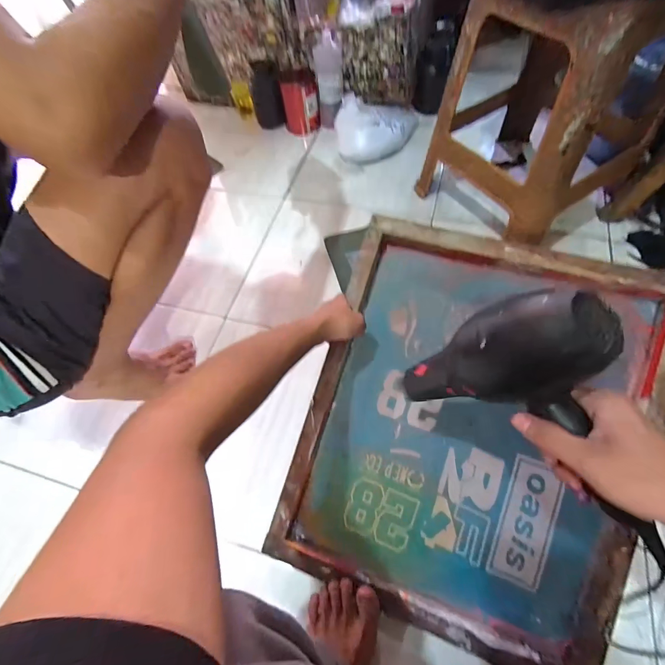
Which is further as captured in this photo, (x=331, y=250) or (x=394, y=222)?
(x=331, y=250)

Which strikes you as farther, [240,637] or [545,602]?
[545,602]

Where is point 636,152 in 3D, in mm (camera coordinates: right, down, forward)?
(648, -383, 784)

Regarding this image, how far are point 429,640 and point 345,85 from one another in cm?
132.1

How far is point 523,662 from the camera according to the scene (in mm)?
466

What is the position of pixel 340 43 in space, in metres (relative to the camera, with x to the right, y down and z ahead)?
(0.022, -0.808, 1.031)

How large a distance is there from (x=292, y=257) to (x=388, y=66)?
0.650 m

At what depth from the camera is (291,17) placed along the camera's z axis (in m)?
1.020

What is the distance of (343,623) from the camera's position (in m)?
0.509

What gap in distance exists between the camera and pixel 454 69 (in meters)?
0.731

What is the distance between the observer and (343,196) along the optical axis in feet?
3.328

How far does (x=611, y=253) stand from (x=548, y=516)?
25.07 inches

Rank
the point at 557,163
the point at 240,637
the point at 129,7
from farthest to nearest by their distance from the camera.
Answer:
the point at 557,163 > the point at 129,7 > the point at 240,637

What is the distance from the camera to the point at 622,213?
0.868 meters

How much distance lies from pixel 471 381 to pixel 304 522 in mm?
400

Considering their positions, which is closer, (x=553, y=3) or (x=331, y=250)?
(x=553, y=3)

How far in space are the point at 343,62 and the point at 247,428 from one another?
105.6 centimetres

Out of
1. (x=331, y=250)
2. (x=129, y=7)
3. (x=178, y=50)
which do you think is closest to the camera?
(x=129, y=7)

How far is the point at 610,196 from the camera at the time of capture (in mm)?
880

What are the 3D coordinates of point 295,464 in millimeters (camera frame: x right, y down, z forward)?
(-57, 203, 568)

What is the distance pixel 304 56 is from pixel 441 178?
22.00 inches

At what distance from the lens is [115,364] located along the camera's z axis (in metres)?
0.638

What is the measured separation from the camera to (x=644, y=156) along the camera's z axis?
2.544ft
